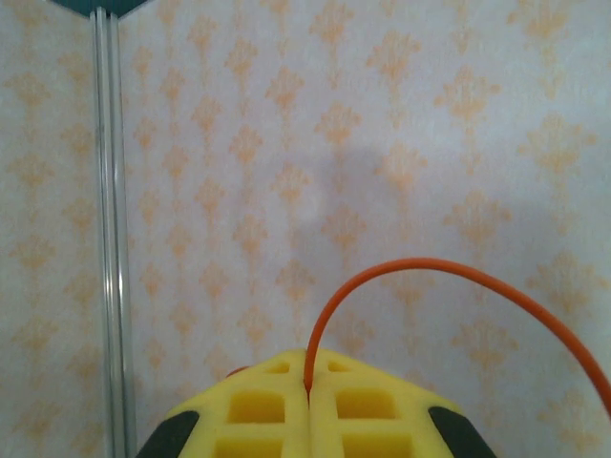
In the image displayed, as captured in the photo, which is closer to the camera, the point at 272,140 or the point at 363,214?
the point at 363,214

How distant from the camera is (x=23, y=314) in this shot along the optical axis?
1.749 feet

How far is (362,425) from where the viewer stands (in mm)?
60

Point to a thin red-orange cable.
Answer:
(430, 264)

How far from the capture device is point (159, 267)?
0.604m

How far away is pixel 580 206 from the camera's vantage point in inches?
12.54

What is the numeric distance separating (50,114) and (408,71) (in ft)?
1.791

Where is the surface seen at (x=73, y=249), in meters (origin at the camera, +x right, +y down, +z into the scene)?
(-0.381, 0.038, 0.597)

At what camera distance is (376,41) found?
416 mm

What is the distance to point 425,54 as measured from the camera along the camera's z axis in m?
0.388

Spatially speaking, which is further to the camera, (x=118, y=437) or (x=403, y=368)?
(x=118, y=437)

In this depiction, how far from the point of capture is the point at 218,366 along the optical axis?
54.0 centimetres

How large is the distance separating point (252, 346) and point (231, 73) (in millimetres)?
382

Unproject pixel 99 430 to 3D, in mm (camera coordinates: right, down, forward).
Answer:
(-347, 339, 611)

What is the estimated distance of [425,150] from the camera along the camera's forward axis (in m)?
0.389

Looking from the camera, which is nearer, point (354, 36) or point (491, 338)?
point (491, 338)

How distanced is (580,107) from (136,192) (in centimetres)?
61.9

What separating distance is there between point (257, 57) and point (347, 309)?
351 mm
